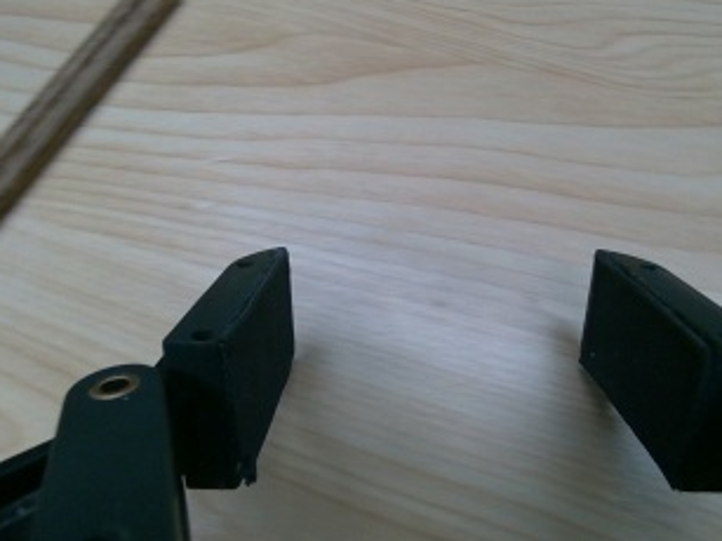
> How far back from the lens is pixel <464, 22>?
approximately 6.3 inches
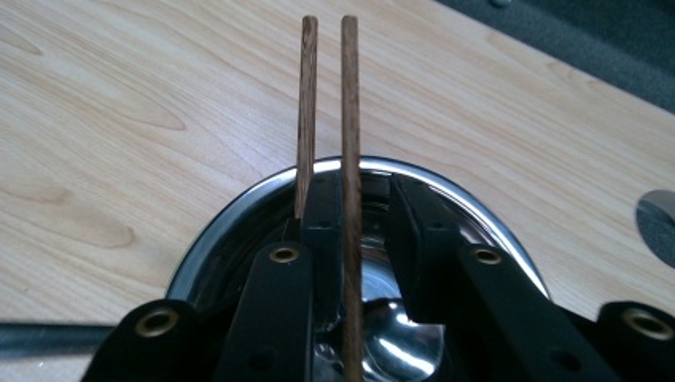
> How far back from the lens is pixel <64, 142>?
approximately 7.2 inches
